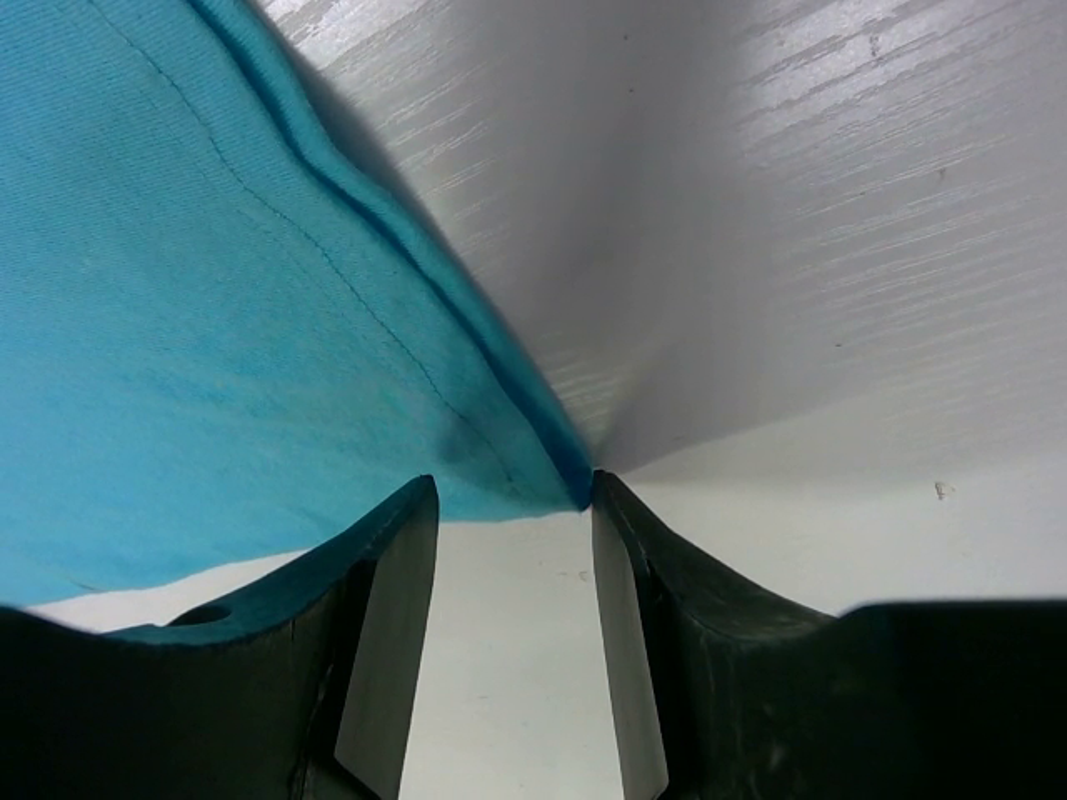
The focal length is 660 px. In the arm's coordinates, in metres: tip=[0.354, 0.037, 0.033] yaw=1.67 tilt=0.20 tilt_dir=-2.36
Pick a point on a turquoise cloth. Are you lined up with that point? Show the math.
Turquoise cloth: at (242, 349)
Where the gripper would land: (520, 458)
Gap right in the picture ≈ -0.061 m
Gap up in the picture ≈ 0.028 m
Picture right, in the arm's axes = (cos(yaw), sin(yaw)) = (cos(1.67), sin(1.67)) = (-0.099, 0.995)
Picture up, in the arm's axes = (-sin(yaw), cos(yaw)) = (-0.995, -0.099)
Move = gap right * picture right + gap up * picture up = -0.061 * (-0.099, 0.995) + 0.028 * (-0.995, -0.099) = (-0.022, -0.063) m
Goal = tip + move = (0.354, 0.037) + (-0.022, -0.063) = (0.332, -0.026) m
Distance to move = sqrt((-0.022)^2 + (-0.063)^2) = 0.067 m
Lined up (within 0.02 m)? 0.067 >= 0.02, so no
